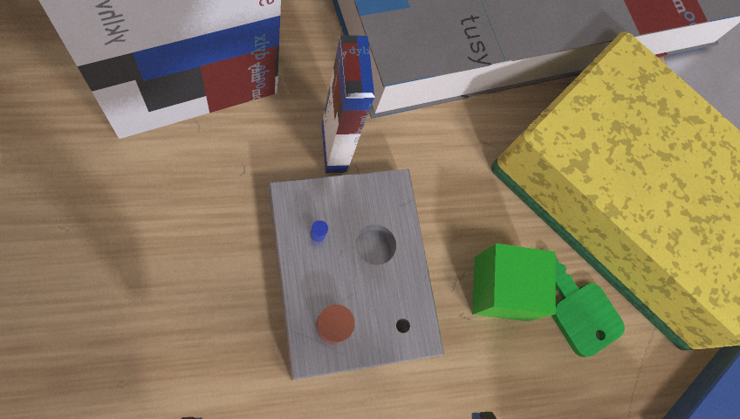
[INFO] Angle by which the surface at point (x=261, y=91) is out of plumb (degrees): 0
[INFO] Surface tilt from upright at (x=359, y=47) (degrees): 90
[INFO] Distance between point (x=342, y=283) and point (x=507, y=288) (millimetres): 57
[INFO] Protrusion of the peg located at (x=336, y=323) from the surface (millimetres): 8
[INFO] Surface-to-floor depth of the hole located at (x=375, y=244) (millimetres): 10
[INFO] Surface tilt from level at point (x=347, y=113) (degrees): 90
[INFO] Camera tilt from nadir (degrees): 20
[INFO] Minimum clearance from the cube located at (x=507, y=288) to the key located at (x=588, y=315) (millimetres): 5
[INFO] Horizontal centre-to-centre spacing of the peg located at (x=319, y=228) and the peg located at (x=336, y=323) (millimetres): 33
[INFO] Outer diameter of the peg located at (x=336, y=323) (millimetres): 12
